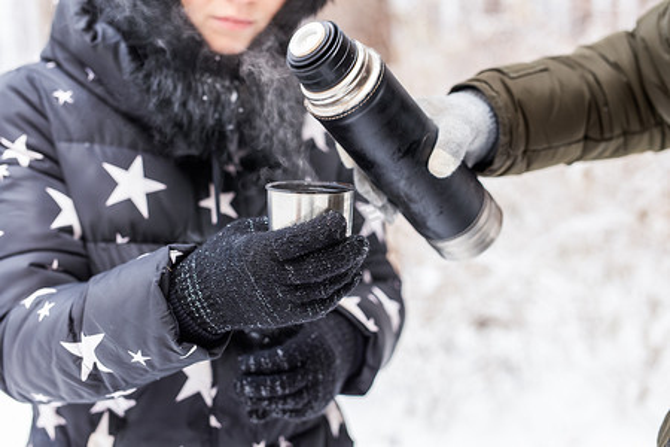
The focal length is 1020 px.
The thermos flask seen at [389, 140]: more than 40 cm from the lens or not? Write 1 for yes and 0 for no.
1
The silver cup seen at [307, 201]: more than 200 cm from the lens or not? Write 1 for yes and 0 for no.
0
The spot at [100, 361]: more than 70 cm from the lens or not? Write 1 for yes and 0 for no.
1
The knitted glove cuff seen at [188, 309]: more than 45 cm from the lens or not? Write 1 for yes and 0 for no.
1
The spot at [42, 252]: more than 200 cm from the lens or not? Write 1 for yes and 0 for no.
0
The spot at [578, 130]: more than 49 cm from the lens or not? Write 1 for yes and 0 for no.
1
